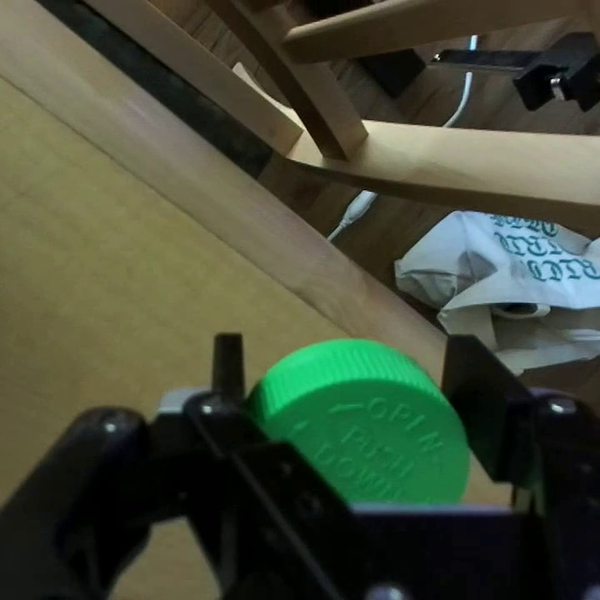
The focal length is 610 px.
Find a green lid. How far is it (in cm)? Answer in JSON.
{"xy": [365, 434], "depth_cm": 15.2}
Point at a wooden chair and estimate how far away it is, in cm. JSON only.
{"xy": [485, 158], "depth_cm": 34.4}
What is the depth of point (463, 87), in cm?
112.1
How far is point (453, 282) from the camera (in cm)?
112.2
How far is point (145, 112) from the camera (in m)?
0.231
